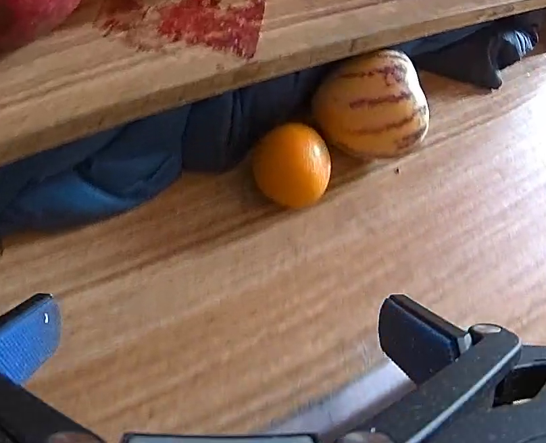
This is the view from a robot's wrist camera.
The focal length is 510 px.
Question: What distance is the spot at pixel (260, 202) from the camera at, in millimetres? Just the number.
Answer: 217

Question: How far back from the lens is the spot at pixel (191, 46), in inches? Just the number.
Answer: 6.5

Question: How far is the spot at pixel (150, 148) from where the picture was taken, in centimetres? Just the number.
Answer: 19.3

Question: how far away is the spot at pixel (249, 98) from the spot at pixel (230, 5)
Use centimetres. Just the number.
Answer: 4.0

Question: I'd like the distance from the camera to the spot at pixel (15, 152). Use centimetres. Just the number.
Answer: 14.4

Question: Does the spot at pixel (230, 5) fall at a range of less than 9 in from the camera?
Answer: Yes.

